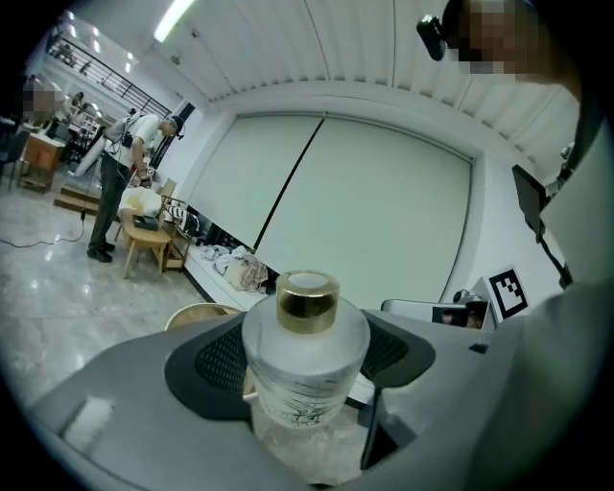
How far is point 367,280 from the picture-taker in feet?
3.720

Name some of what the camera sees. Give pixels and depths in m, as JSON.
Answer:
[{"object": "container", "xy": [304, 369], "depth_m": 0.064}]

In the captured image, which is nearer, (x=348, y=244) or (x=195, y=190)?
(x=348, y=244)

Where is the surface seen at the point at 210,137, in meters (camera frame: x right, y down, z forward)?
(-1.618, -1.785, 1.892)

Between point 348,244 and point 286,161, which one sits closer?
point 348,244

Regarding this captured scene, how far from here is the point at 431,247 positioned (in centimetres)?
99.9

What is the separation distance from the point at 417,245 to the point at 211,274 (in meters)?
2.011

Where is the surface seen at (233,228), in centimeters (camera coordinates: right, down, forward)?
(-86.3, -16.1, 163.4)

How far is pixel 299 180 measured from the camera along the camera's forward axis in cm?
145.9

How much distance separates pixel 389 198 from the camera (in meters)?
1.163

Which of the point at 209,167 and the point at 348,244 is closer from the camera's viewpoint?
the point at 348,244

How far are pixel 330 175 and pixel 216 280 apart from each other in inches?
62.90

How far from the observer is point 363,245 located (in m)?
1.186

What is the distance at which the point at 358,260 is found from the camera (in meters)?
1.182

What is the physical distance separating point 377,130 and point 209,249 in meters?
2.380

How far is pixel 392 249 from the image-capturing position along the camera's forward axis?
110.4 centimetres

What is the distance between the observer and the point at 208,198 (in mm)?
1892

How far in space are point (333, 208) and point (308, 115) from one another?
1411 mm
